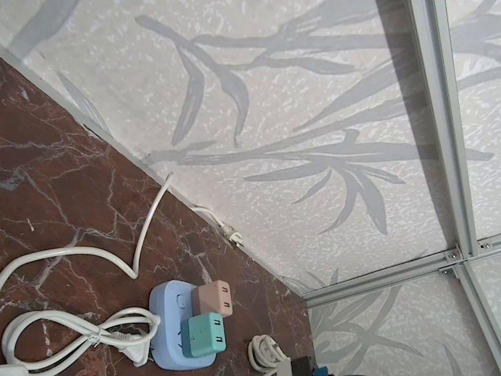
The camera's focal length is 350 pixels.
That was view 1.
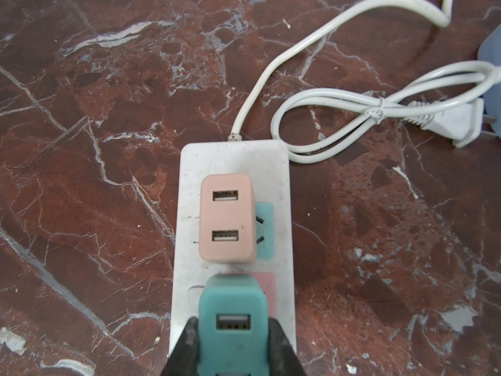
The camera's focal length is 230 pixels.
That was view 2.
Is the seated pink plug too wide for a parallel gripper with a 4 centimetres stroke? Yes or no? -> No.
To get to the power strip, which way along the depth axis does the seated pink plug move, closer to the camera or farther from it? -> farther
